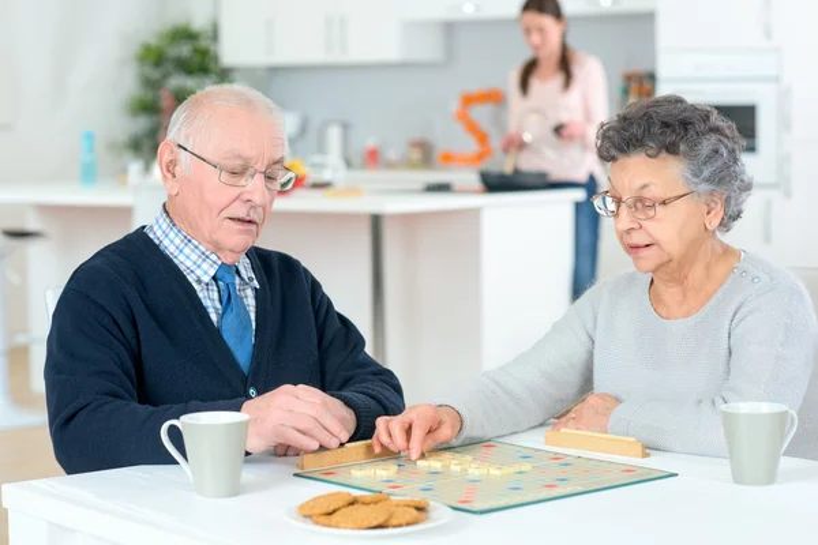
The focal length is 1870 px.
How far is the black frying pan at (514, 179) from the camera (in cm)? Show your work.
Edges: (480, 180), (548, 180)
Actual size ≈ 23.9 cm
Size in pixels = 548 - 480 = 68 px
Distance from the camera = focal length · actual size / size in pixels = 1870 · 23.9 / 68 = 657.2 cm
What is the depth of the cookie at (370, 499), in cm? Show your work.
Edges: (355, 500), (389, 497)
Actual size ≈ 4.0 cm
Size in pixels = √((389 - 355)² + (500 - 497)²) = 34 px
Distance from the camera = focal length · actual size / size in pixels = 1870 · 4.0 / 34 = 220.0 cm
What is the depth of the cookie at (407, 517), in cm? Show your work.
Edges: (387, 518), (426, 515)
Actual size ≈ 4.5 cm
Size in pixels = √((426 - 387)² + (518 - 515)²) = 39 px
Distance from the camera = focal length · actual size / size in pixels = 1870 · 4.5 / 39 = 215.8 cm
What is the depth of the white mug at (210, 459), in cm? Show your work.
Edges: (159, 435), (247, 435)
Actual size ≈ 10.8 cm
Size in pixels = 247 - 159 = 88 px
Distance from the camera = focal length · actual size / size in pixels = 1870 · 10.8 / 88 = 229.5 cm
